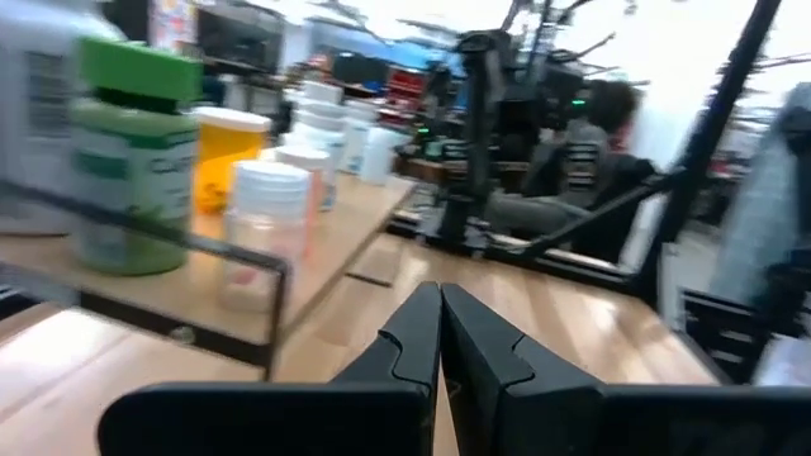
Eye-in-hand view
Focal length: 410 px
| the white cap at (271, 184) width estimate (centimetres) | 3 |
